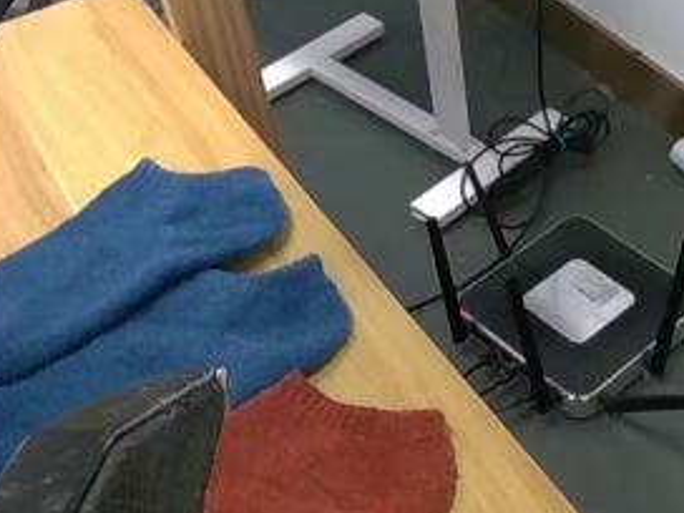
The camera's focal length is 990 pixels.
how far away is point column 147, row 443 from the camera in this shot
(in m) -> 0.08 m
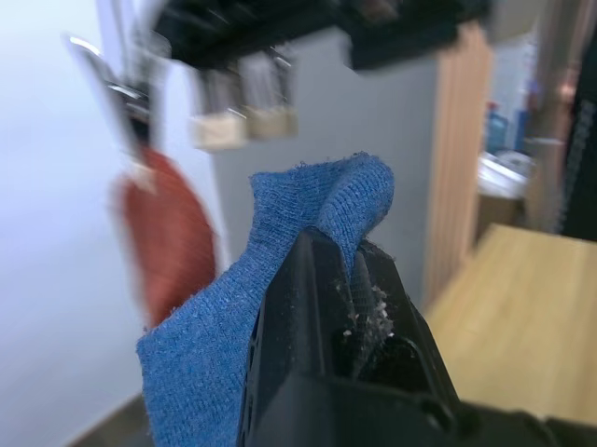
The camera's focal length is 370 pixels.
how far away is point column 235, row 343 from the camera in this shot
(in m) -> 0.10 m
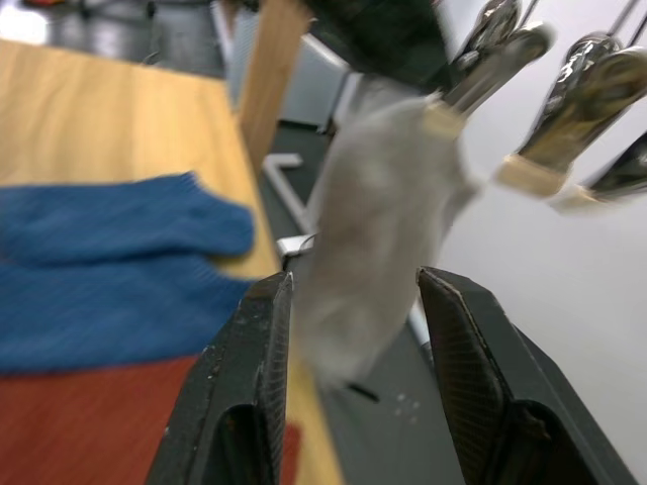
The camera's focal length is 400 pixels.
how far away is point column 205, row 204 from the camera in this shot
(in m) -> 0.32 m
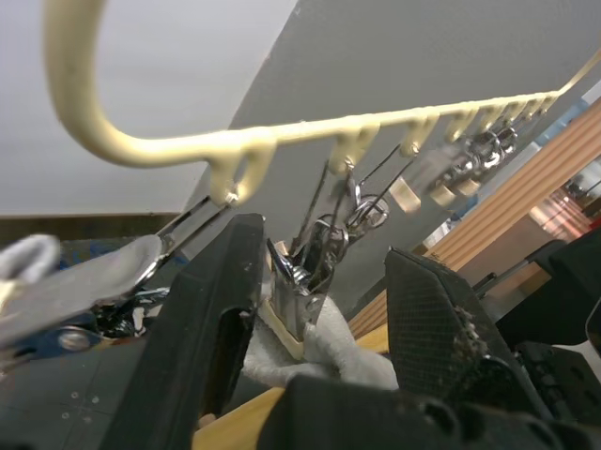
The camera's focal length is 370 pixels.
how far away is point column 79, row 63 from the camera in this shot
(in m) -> 0.07 m
